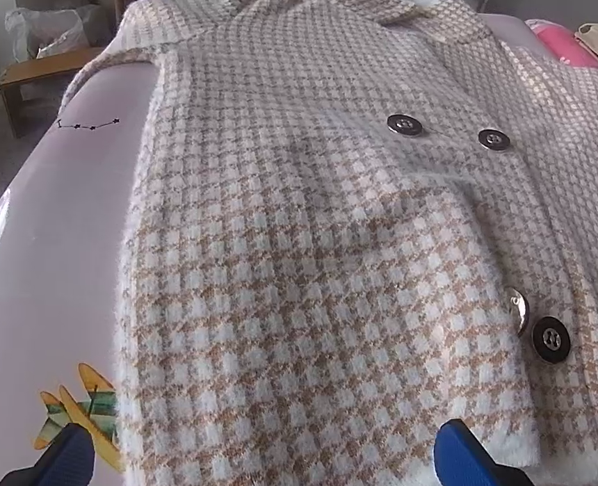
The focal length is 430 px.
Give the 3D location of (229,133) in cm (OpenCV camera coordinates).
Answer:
(-4.3, -7.1, 26.5)

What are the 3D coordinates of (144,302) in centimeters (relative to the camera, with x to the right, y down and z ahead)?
(-6.9, 2.5, 18.1)

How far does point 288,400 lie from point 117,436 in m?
0.080

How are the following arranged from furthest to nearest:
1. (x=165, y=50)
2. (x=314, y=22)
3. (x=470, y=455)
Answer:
(x=314, y=22) → (x=165, y=50) → (x=470, y=455)

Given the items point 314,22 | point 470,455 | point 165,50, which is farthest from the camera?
point 314,22

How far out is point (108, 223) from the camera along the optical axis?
0.232 meters

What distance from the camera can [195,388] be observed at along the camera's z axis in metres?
0.162

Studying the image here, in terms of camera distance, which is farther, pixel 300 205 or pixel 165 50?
pixel 165 50

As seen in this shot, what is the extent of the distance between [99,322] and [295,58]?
28.1 centimetres

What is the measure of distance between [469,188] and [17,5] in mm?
1547

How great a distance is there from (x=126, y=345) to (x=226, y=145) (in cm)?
13.7

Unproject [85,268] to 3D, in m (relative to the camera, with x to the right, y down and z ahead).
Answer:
(-0.116, 0.011, 0.213)

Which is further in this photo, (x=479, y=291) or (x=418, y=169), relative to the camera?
(x=418, y=169)

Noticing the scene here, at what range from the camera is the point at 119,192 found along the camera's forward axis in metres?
0.246

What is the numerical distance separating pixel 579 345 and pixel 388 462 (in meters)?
0.141

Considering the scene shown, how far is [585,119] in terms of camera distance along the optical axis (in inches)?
15.20

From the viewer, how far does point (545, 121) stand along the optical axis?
1.268ft

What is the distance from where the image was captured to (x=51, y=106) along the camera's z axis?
1036mm

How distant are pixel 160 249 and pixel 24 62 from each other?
1.134m

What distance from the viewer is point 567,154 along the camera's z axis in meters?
0.341

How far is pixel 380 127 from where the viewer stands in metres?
0.303

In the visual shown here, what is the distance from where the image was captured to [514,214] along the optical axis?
0.262m

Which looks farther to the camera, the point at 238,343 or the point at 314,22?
the point at 314,22
